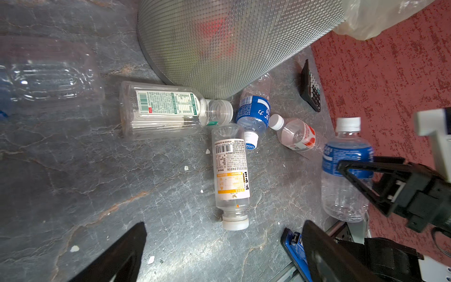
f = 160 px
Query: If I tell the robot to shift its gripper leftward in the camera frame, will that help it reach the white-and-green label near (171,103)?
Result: Yes
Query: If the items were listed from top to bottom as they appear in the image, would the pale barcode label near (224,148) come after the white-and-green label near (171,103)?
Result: Yes
